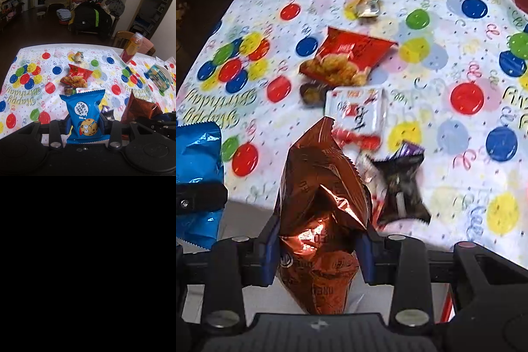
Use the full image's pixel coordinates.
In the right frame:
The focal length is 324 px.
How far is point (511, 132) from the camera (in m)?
0.324
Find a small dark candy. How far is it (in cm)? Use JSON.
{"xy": [313, 94], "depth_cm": 41.1}
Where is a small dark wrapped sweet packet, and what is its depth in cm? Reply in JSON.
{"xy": [397, 186], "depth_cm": 31.8}
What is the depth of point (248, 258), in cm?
9.1
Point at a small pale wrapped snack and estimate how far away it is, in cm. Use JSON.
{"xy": [364, 5], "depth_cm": 45.8}
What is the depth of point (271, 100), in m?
0.465
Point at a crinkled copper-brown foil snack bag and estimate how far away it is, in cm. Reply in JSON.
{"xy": [321, 199], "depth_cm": 12.5}
